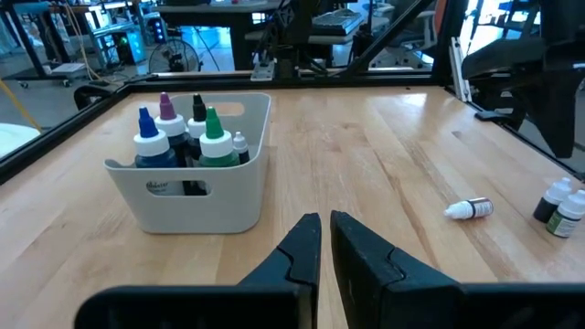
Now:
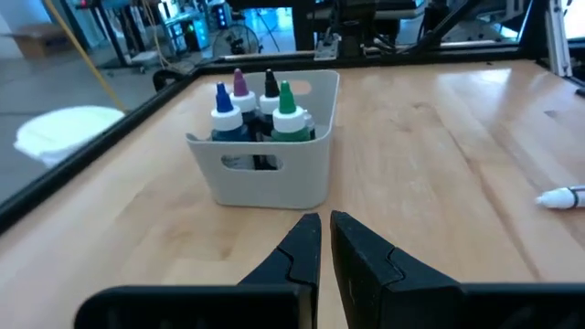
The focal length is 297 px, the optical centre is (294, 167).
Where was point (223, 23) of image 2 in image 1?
[161, 37]
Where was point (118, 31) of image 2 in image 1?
[35, 39]
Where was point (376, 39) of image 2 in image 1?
[310, 62]
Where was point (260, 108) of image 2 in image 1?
[189, 131]
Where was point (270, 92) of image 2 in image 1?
[198, 116]
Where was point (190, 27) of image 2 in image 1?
[123, 40]
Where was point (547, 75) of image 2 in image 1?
[453, 100]
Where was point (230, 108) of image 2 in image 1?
[155, 133]
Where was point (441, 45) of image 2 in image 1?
[368, 69]
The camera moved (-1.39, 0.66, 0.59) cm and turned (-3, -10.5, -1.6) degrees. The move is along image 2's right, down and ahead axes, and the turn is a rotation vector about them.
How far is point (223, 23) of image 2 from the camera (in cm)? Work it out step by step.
In image 1: (161, 37)
Lens distortion: small
With the camera's turn undone = (161, 37) rotated by (3, 10.5, 1.6) degrees = (223, 24)
Parallax in y = 24 - 23 = 1 px, too small to triangulate
Depth by eye ≈ 409.9 cm
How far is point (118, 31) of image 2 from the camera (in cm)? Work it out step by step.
In image 1: (35, 39)
Lens distortion: small
With the camera's turn undone = (35, 39) rotated by (3, 10.5, 1.6) degrees = (117, 32)
Parallax in x = 117 - 118 = -1 px, too small to triangulate
Depth by eye ≈ 378.1 cm
